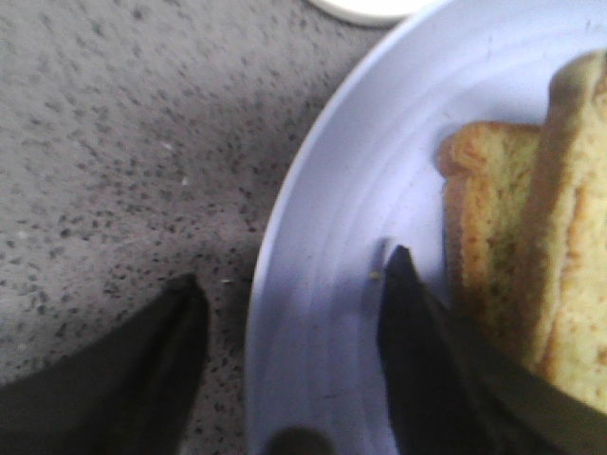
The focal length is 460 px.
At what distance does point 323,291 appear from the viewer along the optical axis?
0.127 m

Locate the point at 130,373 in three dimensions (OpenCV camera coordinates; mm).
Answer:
(-28, 26, 74)

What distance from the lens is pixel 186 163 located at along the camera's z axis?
140 millimetres

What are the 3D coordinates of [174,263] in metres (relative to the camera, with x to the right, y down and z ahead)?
(-0.038, 0.017, 0.136)

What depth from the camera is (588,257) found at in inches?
3.74

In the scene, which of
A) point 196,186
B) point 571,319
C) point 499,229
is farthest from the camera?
point 196,186

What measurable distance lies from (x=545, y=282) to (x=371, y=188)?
51mm

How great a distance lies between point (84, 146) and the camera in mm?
139

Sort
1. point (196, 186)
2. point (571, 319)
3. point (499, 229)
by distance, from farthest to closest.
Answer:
point (196, 186)
point (499, 229)
point (571, 319)

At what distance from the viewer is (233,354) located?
13.4cm

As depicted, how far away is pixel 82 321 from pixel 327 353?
69 millimetres

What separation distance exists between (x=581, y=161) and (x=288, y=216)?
0.062 metres

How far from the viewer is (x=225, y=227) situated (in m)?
0.138

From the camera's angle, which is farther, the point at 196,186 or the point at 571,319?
the point at 196,186

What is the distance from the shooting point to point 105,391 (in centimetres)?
6.8

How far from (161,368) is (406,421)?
0.176ft

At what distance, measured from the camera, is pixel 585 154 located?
0.303ft

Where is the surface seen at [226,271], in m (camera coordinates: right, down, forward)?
(-0.023, 0.019, 0.137)

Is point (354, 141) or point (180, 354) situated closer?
point (180, 354)

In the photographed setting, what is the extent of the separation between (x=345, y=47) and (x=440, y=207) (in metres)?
0.059

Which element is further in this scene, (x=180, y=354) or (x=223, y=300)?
(x=223, y=300)

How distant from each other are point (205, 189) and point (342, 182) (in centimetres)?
4.3

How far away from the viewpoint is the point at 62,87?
141mm
